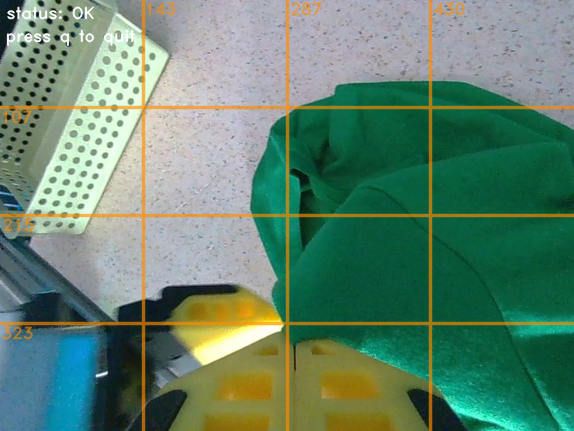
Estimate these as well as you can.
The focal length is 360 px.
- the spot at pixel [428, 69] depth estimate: 29 cm
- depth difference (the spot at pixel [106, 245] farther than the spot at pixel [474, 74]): 19 cm
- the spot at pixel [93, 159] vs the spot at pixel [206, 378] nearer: the spot at pixel [206, 378]
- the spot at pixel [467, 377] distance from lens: 11 cm
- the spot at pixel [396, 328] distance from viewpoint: 10 cm
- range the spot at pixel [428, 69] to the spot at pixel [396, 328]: 25 cm
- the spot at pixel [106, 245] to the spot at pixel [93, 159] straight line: 11 cm
